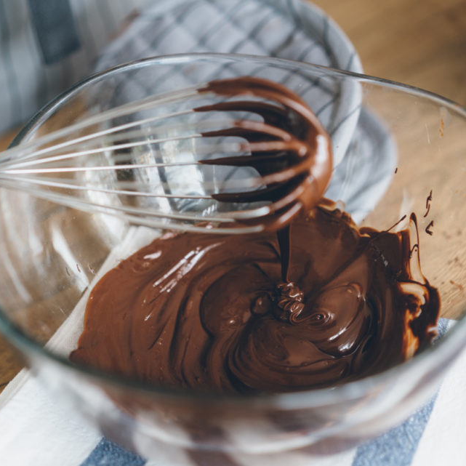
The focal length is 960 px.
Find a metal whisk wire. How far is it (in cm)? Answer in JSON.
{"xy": [141, 163], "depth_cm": 48.4}
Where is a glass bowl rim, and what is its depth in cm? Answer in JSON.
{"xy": [289, 397], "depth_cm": 33.3}
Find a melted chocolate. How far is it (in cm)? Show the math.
Location: (259, 312)
Edge pixels: (85, 324), (437, 292)
Apparent span = √((437 − 85)² + (324 − 292)²) = 353 px
Actual span ≈ 16.5 cm
Depth = focal length × actual span ÷ apparent span = 960 × 16.5 ÷ 353 = 44.9 cm
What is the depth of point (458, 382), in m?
0.425
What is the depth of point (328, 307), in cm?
44.1
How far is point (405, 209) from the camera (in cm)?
46.3
